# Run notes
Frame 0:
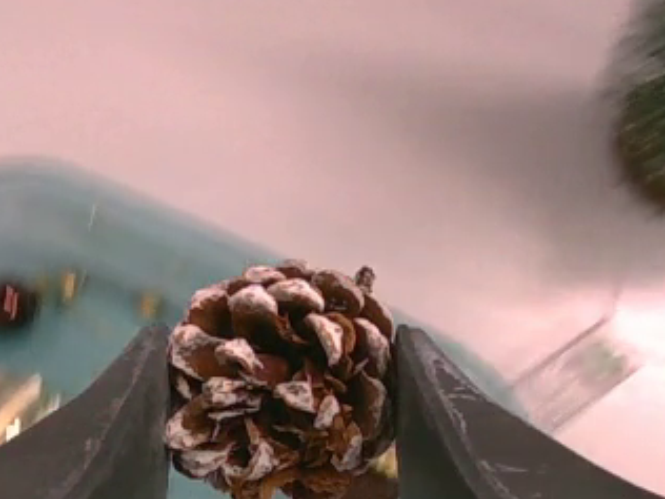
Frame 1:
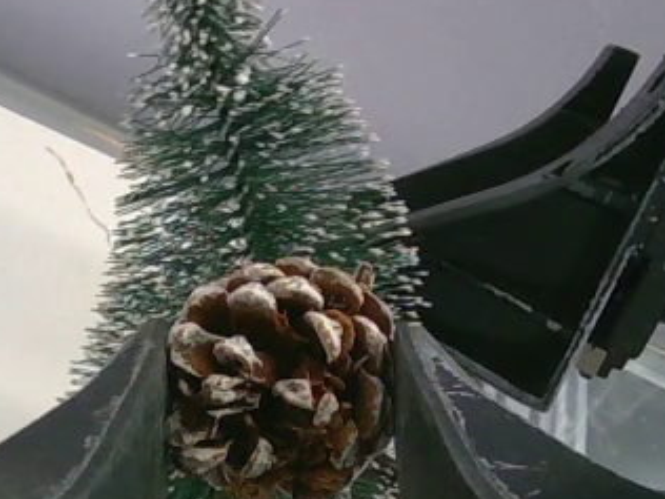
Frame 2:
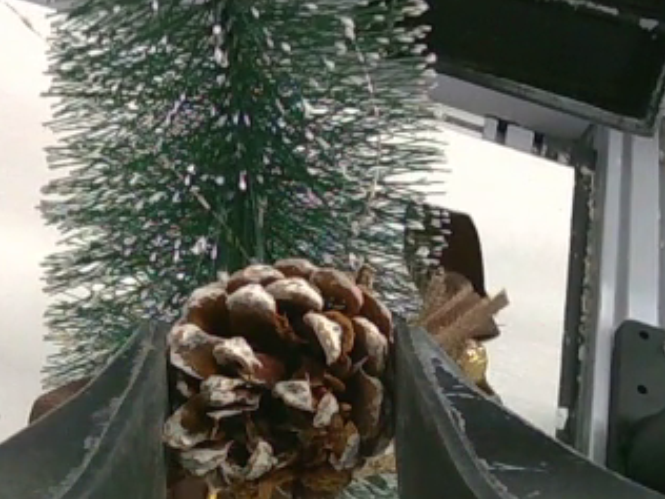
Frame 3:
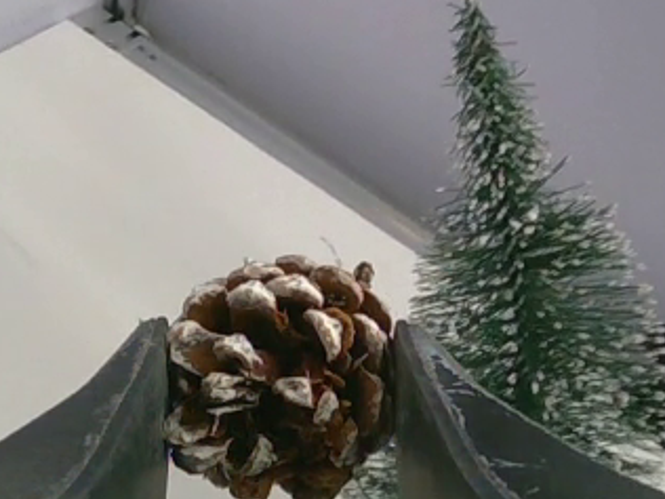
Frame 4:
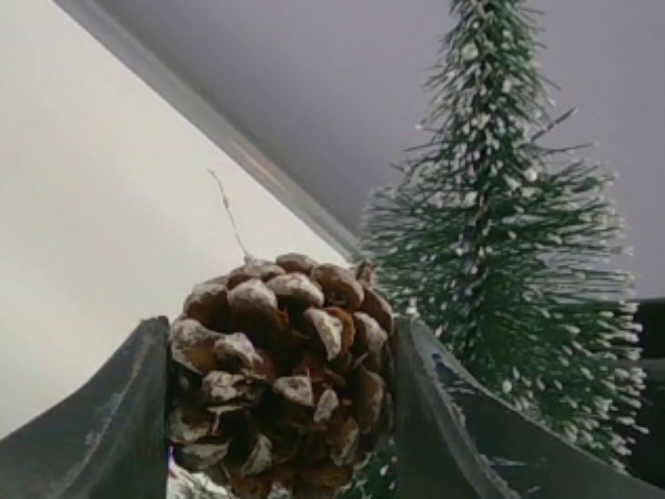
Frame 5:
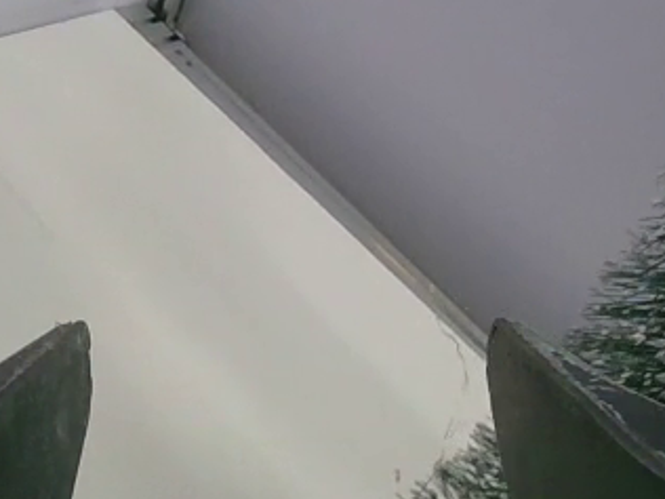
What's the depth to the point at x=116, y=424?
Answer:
The point at x=116, y=424 sits 50.8 centimetres from the camera.
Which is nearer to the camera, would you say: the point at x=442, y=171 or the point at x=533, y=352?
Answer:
Comparing the point at x=442, y=171 with the point at x=533, y=352, the nearer to the camera is the point at x=533, y=352.
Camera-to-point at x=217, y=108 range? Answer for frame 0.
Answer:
The distance between the lens and the point at x=217, y=108 is 54.0 centimetres.
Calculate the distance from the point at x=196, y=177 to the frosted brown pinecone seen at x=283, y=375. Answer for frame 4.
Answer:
In the real scene, the point at x=196, y=177 and the frosted brown pinecone seen at x=283, y=375 are separated by 51.4 centimetres, point to point.
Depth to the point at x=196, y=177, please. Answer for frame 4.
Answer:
The point at x=196, y=177 is at a depth of 62.7 centimetres.
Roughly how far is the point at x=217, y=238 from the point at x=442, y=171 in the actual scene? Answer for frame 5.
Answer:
Between the point at x=217, y=238 and the point at x=442, y=171, the distance is 21.7 centimetres.
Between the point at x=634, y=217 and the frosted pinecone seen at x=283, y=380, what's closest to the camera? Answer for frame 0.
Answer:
Checking the point at x=634, y=217 against the frosted pinecone seen at x=283, y=380, the one with less depth is the frosted pinecone seen at x=283, y=380.
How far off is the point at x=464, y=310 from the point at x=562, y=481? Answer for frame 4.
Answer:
The point at x=562, y=481 and the point at x=464, y=310 sit about 10.4 centimetres from each other.
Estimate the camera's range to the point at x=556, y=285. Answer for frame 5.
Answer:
From where the picture was taken, the point at x=556, y=285 is about 71.0 centimetres away.
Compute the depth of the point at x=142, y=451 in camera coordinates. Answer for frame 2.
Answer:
The point at x=142, y=451 appears at a camera distance of 9.1 centimetres.
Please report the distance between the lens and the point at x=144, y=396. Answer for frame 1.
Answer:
The point at x=144, y=396 appears at a camera distance of 10.8 centimetres.
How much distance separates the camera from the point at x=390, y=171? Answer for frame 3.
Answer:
The camera is separated from the point at x=390, y=171 by 77.2 centimetres.
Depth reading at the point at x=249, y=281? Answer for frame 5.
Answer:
The image puts the point at x=249, y=281 at a depth of 62.9 centimetres.
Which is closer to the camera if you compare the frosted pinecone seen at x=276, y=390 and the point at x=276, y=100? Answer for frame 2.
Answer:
In the comparison between the frosted pinecone seen at x=276, y=390 and the point at x=276, y=100, the closer to the camera is the frosted pinecone seen at x=276, y=390.
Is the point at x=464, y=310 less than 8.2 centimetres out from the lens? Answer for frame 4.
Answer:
no
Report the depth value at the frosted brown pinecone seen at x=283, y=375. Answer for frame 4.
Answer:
Measured from the camera, the frosted brown pinecone seen at x=283, y=375 is 12.8 centimetres away.
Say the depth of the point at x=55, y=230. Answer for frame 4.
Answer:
The camera's distance to the point at x=55, y=230 comes out to 54.0 centimetres.
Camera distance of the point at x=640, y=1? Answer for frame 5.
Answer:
The depth of the point at x=640, y=1 is 58.9 centimetres.
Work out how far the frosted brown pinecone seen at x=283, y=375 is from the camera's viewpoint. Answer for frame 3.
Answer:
Measured from the camera, the frosted brown pinecone seen at x=283, y=375 is 12.9 centimetres away.
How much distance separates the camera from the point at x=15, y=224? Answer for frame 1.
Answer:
The z-distance from the camera to the point at x=15, y=224 is 56.1 centimetres.
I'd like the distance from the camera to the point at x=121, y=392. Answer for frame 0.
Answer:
The point at x=121, y=392 is at a depth of 11.0 centimetres.
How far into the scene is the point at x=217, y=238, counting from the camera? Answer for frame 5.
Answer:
The distance between the lens and the point at x=217, y=238 is 64.3 centimetres.
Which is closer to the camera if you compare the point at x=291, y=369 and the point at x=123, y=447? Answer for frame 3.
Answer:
Of the point at x=291, y=369 and the point at x=123, y=447, the lower depth value goes to the point at x=123, y=447.
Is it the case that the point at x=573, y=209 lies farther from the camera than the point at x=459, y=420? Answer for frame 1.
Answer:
yes
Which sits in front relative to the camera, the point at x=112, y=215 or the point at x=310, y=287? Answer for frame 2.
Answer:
From the camera's viewpoint, the closer of the point at x=112, y=215 and the point at x=310, y=287 is the point at x=310, y=287.
